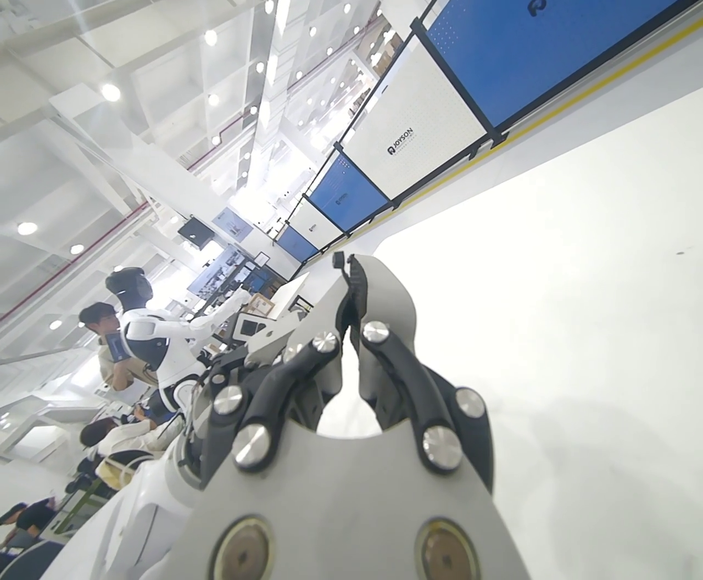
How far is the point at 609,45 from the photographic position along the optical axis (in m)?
1.530

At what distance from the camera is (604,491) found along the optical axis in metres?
0.137

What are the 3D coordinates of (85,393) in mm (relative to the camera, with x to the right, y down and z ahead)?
(-3318, 1422, 2870)

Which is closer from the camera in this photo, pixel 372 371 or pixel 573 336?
pixel 372 371

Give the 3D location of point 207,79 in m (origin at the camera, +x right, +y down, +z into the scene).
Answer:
(-2.296, -2.784, 3.526)

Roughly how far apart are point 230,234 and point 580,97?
4.083m

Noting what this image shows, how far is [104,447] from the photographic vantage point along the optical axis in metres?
1.296

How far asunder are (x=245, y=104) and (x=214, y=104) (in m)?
0.632

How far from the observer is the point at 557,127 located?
5.504 feet

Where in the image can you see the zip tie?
(340,259)

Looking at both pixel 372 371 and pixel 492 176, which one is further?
pixel 492 176

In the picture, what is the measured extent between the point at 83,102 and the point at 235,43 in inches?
86.09

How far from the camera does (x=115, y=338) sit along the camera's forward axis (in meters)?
1.048

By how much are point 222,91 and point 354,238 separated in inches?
121.15

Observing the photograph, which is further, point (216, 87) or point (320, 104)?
point (320, 104)

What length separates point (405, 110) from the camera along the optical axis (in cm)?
233.6

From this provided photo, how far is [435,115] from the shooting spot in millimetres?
2251

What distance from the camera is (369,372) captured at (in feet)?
0.292
